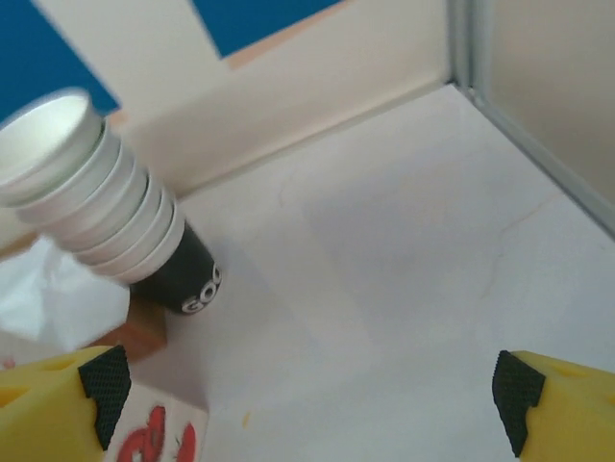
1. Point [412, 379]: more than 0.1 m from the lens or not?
Yep.
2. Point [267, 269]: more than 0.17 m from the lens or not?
Yep.
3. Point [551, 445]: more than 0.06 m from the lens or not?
Yep.
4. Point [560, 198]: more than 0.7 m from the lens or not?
Nope.
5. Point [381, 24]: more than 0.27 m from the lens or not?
Yep.
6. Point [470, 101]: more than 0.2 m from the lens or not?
Yep.
